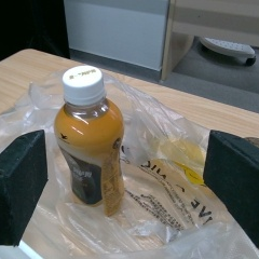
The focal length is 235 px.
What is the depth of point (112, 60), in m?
1.591
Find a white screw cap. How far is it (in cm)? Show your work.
Pixel: (83, 88)
Edge pixels: (63, 88), (103, 83)
Span in pixels = √((103 − 63)² + (88 − 83)²) = 40 px
Physical span ≈ 2.8 cm
Depth = focal length × physical span ÷ span in pixels = 235 × 2.8 ÷ 40 = 16.4 cm
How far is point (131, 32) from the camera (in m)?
1.407
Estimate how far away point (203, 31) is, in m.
1.249
